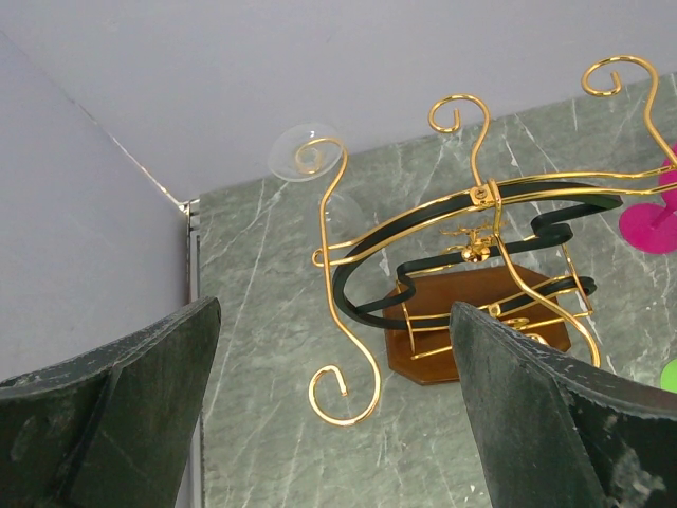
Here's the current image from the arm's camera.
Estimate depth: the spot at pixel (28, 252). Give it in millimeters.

373 millimeters

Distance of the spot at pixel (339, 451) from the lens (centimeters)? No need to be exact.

49 centimeters

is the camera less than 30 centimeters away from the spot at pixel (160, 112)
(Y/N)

N

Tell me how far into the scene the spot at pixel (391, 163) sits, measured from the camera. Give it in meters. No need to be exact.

0.65 meters

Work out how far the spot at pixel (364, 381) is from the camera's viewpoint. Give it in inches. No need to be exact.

20 inches

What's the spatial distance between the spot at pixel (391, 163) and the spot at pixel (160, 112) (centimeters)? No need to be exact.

34 centimeters

